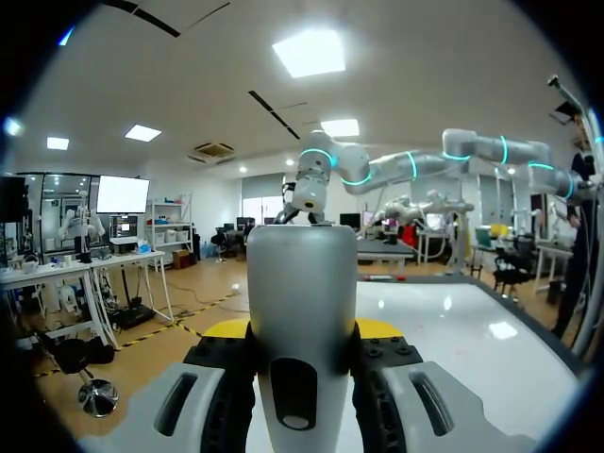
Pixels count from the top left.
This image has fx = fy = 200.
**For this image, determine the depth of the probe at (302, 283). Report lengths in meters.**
Approximately 0.073 m

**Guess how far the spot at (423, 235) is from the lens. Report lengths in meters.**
Approximately 4.365 m

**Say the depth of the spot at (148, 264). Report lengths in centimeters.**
Approximately 358.5 cm

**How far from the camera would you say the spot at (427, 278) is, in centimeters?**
Approximately 73.3 cm

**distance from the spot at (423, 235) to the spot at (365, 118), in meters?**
Approximately 3.178 m

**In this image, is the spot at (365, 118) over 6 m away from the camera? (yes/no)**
No

